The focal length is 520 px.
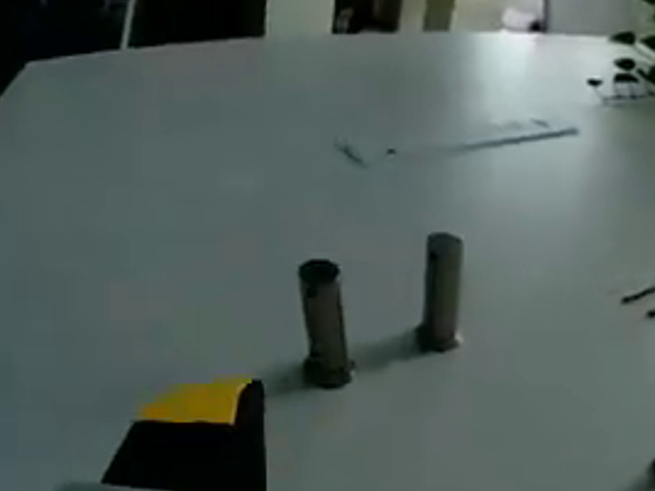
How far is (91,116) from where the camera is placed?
1.934ft

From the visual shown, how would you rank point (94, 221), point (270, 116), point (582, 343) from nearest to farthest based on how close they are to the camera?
point (582, 343)
point (94, 221)
point (270, 116)

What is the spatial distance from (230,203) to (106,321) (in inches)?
6.19

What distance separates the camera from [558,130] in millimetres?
566

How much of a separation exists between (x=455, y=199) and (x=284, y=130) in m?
0.221

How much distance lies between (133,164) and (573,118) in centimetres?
54.2

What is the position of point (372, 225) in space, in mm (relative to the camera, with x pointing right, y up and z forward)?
(34, 15, 392)

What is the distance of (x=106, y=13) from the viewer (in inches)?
157.85

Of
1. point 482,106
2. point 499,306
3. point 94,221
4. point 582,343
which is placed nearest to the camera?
point 582,343

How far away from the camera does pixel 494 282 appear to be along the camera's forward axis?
330mm

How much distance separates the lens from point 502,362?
268 mm

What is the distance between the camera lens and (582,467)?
0.670 feet

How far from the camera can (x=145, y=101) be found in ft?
2.074

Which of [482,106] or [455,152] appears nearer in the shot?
[455,152]

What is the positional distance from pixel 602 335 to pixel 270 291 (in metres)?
0.205

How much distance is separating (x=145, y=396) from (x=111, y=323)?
63 mm

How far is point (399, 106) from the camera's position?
630 mm

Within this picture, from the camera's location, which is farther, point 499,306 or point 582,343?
point 499,306

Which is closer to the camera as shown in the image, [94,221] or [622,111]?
[94,221]

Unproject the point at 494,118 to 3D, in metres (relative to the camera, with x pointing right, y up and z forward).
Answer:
(0.204, 0.157, 0.601)

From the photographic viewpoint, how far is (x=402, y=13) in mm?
3564

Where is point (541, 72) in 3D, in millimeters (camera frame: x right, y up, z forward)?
(369, 307, 818)

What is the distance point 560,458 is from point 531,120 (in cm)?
49.1
